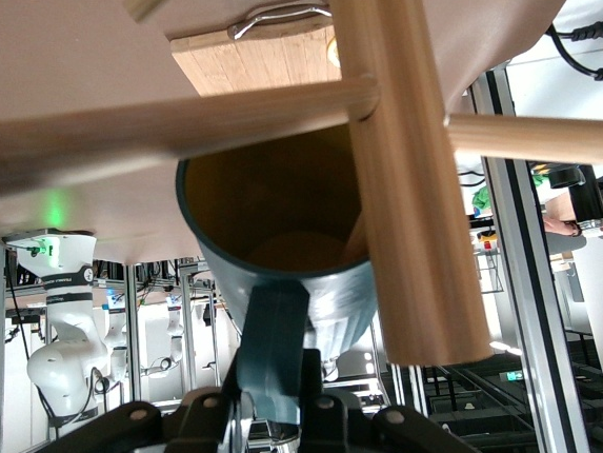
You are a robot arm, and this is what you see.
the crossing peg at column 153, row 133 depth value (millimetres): 71
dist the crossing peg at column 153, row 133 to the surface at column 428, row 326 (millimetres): 67
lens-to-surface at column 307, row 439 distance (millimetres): 95
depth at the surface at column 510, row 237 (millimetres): 501
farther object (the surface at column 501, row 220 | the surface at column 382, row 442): surface at column 501, row 220
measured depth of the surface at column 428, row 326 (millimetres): 88
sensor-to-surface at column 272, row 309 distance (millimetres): 111
